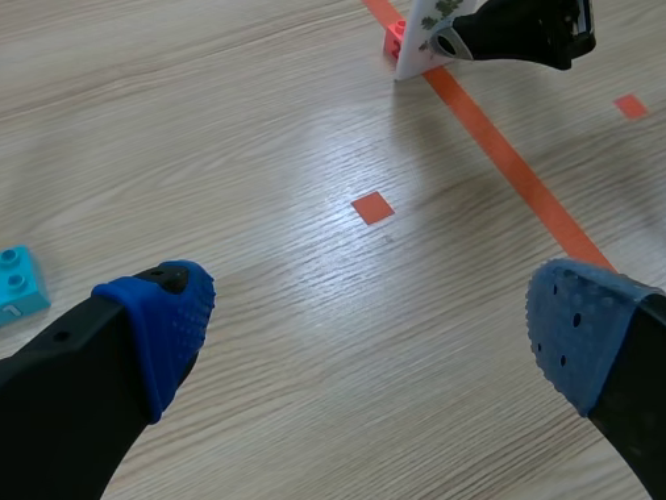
**At what distance from the camera does the point at 249,161 appear (centimeters)? Round it.**
About 34 cm

**Could you estimate how far the point at 319,373 is from the camera (centimeters)? Round it.**
About 27 cm

**Is the point at 134,499 nearer the camera than the point at 521,194, or is it the reverse?**
The point at 134,499

**At what distance from the camera does the point at 446,179 appear (centimeters)? Round it.**
About 34 cm

**what is distance of the point at 629,94 to the camera
(Unit: centimeters) Round it.**
About 39 cm

